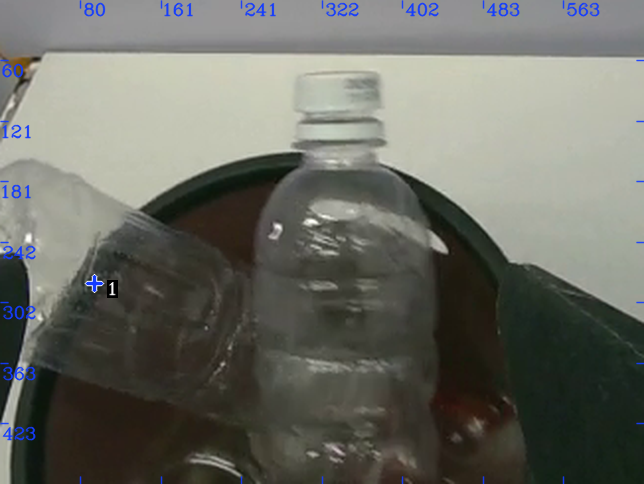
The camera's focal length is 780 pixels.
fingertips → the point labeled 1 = 120 millimetres
